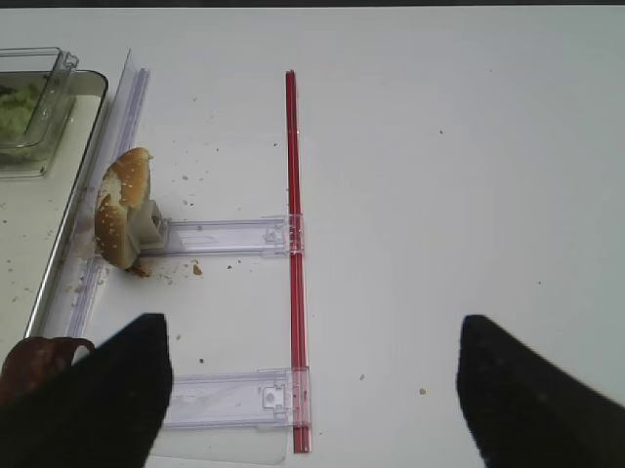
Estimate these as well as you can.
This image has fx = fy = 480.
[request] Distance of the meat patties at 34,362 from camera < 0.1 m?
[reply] no
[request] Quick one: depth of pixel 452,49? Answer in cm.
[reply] roughly 57.8 cm
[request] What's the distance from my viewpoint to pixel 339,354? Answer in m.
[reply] roughly 0.348 m
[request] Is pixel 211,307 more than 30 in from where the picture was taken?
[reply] no
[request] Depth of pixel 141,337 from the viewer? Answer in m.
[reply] roughly 0.101 m
